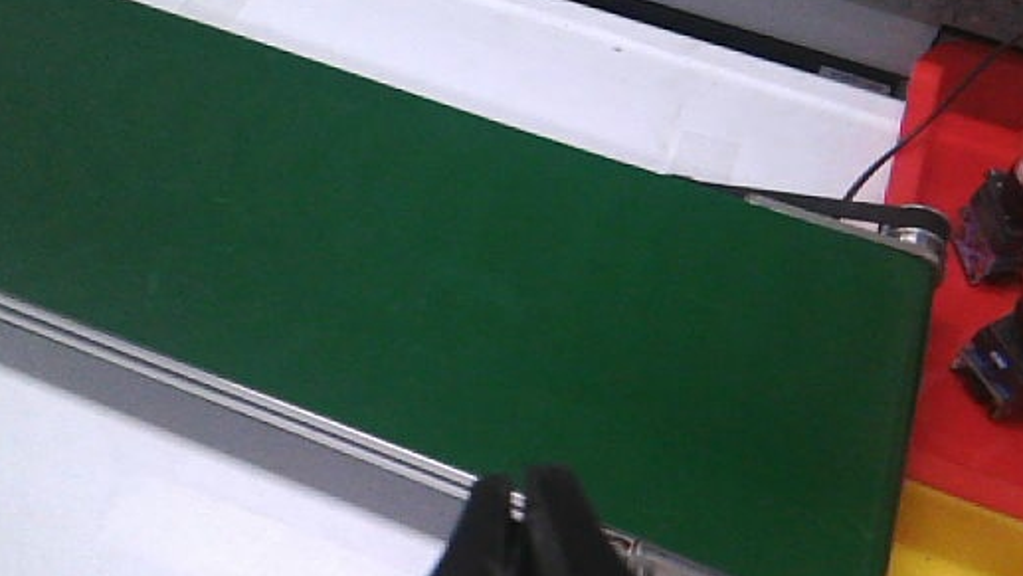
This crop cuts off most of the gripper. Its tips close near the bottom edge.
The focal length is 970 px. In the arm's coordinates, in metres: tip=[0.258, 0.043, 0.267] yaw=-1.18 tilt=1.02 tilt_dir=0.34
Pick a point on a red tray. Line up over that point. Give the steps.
Red tray: pixel (1020, 470)
Spot straight below the gripper: below the image
Error right in the image ≈ 0.218 m
Error up in the image ≈ 0.135 m
Image right, in the arm's axes = (cos(yaw), sin(yaw)) = (cos(-1.18), sin(-1.18)) = (0.381, -0.925)
Image up, in the arm's axes = (-sin(yaw), cos(yaw)) = (0.925, 0.381)
Move = error right × image right + error up × image up = 0.218 × (0.381, -0.925) + 0.135 × (0.925, 0.381) = (0.208, -0.150) m
New position = tip + move = (0.258, 0.043) + (0.208, -0.150) = (0.466, -0.107) m
Distance to move = √(0.208² + (-0.150)²) = 0.256 m
Already lined up (within 0.02 m)? 0.256 ≥ 0.02, so no
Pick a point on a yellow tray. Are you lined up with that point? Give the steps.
Yellow tray: pixel (976, 569)
Spot straight below the gripper: below the image
Error right in the image ≈ 0.187 m
Error up in the image ≈ 0.094 m
Image right, in the arm's axes = (cos(yaw), sin(yaw)) = (cos(-1.18), sin(-1.18)) = (0.381, -0.925)
Image up, in the arm's axes = (-sin(yaw), cos(yaw)) = (0.925, 0.381)
Move = error right × image right + error up × image up = 0.187 × (0.381, -0.925) + 0.094 × (0.925, 0.381) = (0.158, -0.137) m
New position = tip + move = (0.258, 0.043) + (0.158, -0.137) = (0.416, -0.094) m
Distance to move = √(0.158² + (-0.137)²) = 0.209 m
Lined up (within 0.02 m)? 0.209 ≥ 0.02, so no
